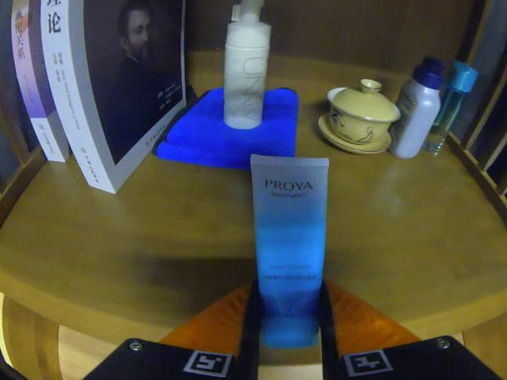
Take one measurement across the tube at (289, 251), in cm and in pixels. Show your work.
Real size: about 3.2 cm
Edges: (255, 250), (324, 253)
Size in the image = sqrt((324 - 255)^2 + (253 - 250)^2) = 69 px
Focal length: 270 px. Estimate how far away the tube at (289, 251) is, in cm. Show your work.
Depth = focal length * real size / size in the image = 270 * 3.2 / 69 = 12.5 cm
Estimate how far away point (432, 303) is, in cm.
16.0
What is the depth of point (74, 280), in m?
0.134
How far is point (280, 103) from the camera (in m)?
0.326
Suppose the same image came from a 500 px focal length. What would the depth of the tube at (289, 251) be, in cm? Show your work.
Depth = focal length * real size / size in the image = 500 * 3.2 / 69 = 23.2 cm
